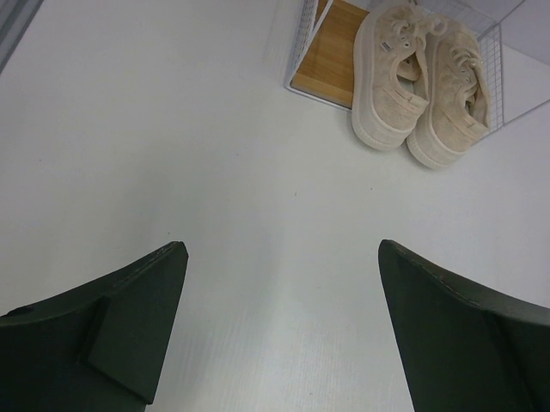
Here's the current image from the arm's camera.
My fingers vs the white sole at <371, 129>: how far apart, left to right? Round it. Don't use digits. Twelve centimetres right.
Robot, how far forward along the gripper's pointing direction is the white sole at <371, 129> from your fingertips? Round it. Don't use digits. Twenty-eight centimetres.
